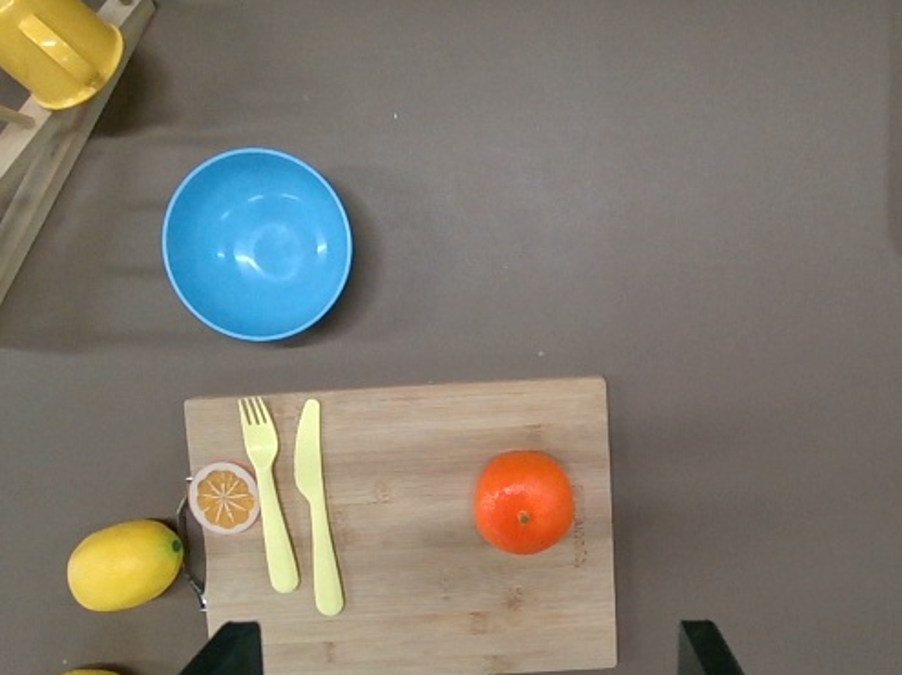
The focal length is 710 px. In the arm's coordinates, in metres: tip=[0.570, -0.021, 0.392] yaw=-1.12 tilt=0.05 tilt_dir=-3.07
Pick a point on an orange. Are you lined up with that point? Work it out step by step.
Orange: at (524, 508)
Spot straight below the gripper: (512, 386)
Gap right in the picture ≈ 0.009 m
Gap up in the picture ≈ -0.076 m
Picture right, in the arm's axes = (cos(yaw), sin(yaw)) = (cos(-1.12), sin(-1.12)) = (0.436, -0.900)
Picture up, in the arm's axes = (-sin(yaw), cos(yaw)) = (0.900, 0.436)
Move = gap right × picture right + gap up × picture up = 0.009 × (0.436, -0.900) + (-0.076) × (0.900, 0.436) = (-0.064, -0.041) m
Goal = tip + move = (0.570, -0.021) + (-0.064, -0.041) = (0.506, -0.062) m
Distance to move = √((-0.064)² + (-0.041)²) = 0.076 m
Lined up (within 0.02 m)? 0.076 ≥ 0.02, so no
